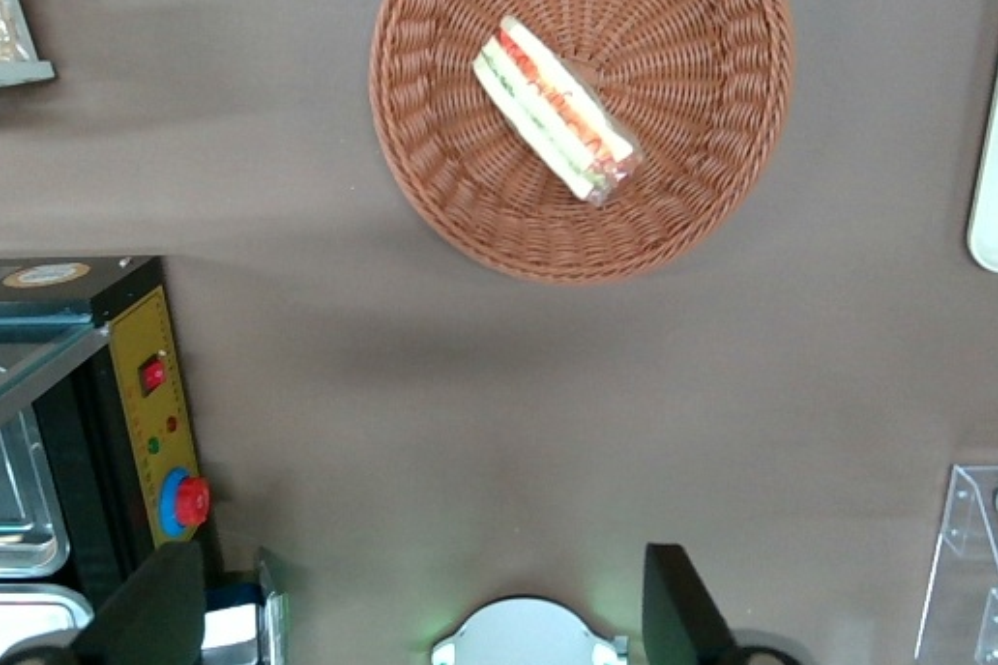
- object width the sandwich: 2.0 inches.
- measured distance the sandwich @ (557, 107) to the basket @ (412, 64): 4.8 inches.
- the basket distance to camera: 21.5 inches.
